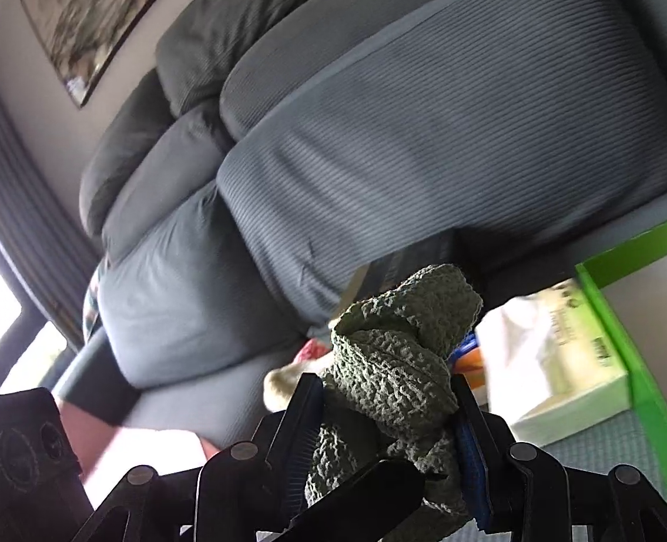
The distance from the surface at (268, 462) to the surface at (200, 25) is 87.1 centimeters.
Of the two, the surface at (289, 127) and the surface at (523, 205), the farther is the surface at (289, 127).
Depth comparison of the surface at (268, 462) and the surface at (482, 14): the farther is the surface at (482, 14).
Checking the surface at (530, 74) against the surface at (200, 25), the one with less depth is the surface at (530, 74).
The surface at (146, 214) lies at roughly 86.9 centimeters from the camera.
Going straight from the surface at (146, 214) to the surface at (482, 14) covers 87.1 centimeters.
